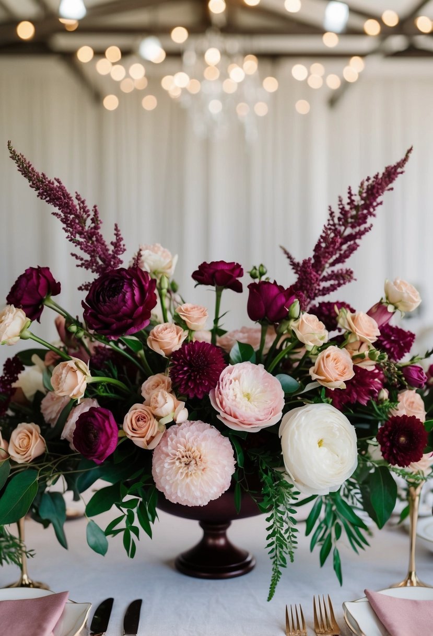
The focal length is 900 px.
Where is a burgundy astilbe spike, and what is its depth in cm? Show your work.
Location: (343, 235)
Endpoints: (302, 308), (410, 147)
Apparent size = sqrt((410 - 302)**2 + (308 - 147)**2) = 194 px
True size ~ 22.2 cm
Distance from the camera = focal length * true size / apparent size = 900 * 22.2 / 194 = 103.0 cm
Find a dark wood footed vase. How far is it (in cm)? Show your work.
Location: (213, 537)
Endpoints: (209, 502), (221, 578)
Apparent size = sqrt((221 - 209)**2 + (578 - 502)**2) = 77 px
True size ~ 9.2 cm
Distance from the camera = focal length * true size / apparent size = 900 * 9.2 / 77 = 107.5 cm
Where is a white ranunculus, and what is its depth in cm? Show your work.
Location: (318, 447)
Endpoints: (309, 404), (326, 494)
Apparent size = sqrt((326 - 309)**2 + (494 - 404)**2) = 92 px
True size ~ 9.3 cm
Distance from the camera = focal length * true size / apparent size = 900 * 9.3 / 92 = 91.0 cm
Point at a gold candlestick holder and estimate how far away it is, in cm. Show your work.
Location: (412, 536)
Endpoints: (410, 586), (417, 484)
Apparent size = sqrt((417 - 410)**2 + (586 - 484)**2) = 102 px
True size ~ 12.1 cm
Distance from the camera = focal length * true size / apparent size = 900 * 12.1 / 102 = 106.8 cm
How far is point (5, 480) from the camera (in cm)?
97.0
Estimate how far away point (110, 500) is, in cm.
96.1
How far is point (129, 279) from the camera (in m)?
0.920
